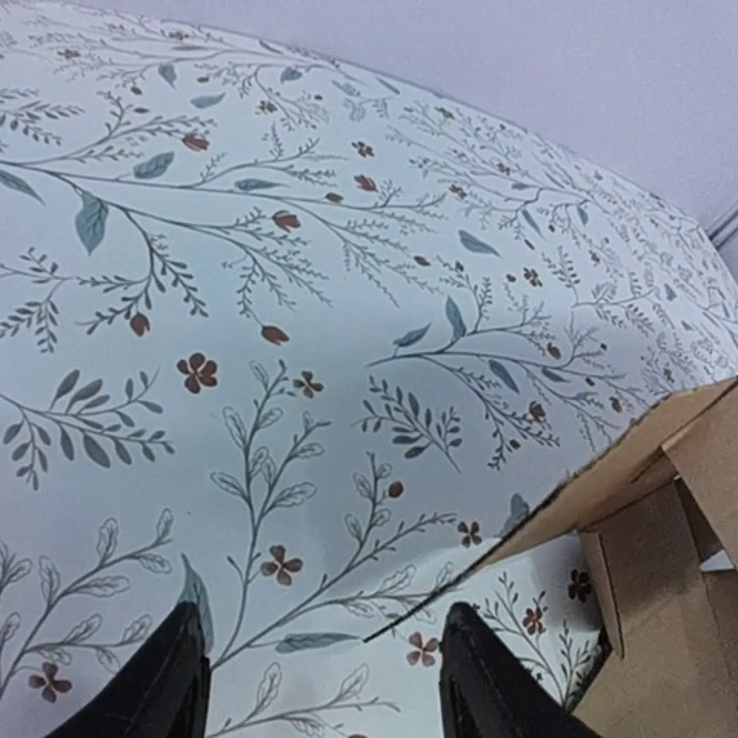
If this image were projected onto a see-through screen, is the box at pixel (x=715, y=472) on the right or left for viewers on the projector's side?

right

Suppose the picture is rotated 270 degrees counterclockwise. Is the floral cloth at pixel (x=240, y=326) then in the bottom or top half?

top

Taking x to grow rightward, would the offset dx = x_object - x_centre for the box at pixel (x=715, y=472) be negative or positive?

positive

